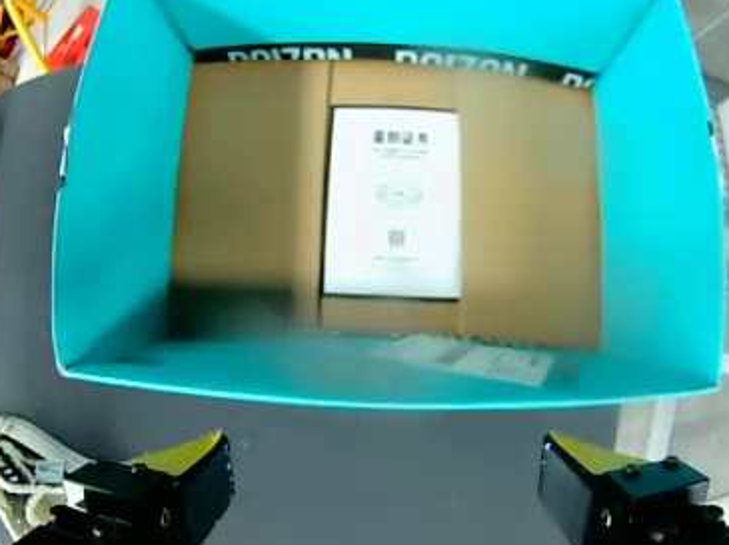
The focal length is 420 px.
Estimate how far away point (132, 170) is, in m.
0.263
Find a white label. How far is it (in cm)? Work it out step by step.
Pixel: (392, 202)
Edges: (327, 200), (460, 205)
Size in pixels = √((460 − 327)² + (205 − 200)²) = 133 px
Actual size ≈ 11.2 cm
Distance from the camera = focal length × actual size / size in pixels = 420 × 11.2 / 133 = 35.4 cm
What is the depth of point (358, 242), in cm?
34.6
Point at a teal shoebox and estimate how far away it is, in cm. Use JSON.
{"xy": [110, 180], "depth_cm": 23.6}
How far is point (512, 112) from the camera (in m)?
0.344
